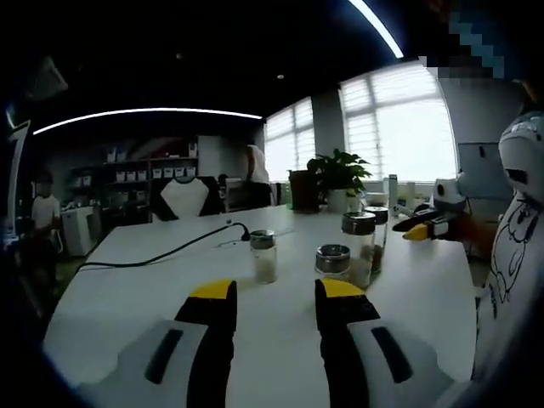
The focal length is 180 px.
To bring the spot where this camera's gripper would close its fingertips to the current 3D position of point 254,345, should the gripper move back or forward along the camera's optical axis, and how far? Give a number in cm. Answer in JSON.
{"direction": "forward", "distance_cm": 2.7}

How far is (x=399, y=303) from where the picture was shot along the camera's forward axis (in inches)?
7.25

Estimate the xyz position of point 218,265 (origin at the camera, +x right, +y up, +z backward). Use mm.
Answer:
(-132, -144, -370)

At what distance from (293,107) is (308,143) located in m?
1.007

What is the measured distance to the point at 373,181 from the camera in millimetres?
2307

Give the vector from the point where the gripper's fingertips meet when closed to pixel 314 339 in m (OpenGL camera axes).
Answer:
(0.045, -0.108, -0.033)

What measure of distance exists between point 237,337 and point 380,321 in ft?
0.608

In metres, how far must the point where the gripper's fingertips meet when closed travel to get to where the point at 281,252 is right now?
0.339

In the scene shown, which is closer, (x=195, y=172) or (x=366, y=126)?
(x=366, y=126)

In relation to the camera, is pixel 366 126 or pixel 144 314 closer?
pixel 144 314

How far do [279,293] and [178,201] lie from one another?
3.199ft

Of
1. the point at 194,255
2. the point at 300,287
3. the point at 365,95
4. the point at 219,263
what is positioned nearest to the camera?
the point at 300,287

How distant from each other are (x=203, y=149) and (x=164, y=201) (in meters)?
4.570

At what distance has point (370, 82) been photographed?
2085mm

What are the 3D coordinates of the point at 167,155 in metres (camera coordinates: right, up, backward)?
(-3.118, 1.330, -4.281)

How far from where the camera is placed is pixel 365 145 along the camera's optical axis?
2408 mm

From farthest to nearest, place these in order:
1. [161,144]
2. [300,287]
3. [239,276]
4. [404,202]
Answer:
[161,144] → [404,202] → [239,276] → [300,287]

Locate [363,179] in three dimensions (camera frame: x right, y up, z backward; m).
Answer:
(1.299, 0.333, -2.466)

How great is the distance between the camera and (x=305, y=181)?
110.5cm

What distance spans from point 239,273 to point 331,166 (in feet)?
2.749

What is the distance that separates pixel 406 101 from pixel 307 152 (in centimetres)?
216.0

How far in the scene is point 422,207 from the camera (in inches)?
19.93

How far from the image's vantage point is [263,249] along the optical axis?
0.293 meters

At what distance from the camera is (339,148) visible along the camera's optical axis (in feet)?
9.034

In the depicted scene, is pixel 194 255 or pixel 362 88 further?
pixel 362 88

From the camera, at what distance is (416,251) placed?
34.6 cm

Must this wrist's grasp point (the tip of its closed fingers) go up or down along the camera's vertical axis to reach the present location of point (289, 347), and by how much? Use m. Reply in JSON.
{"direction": "down", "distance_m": 0.110}
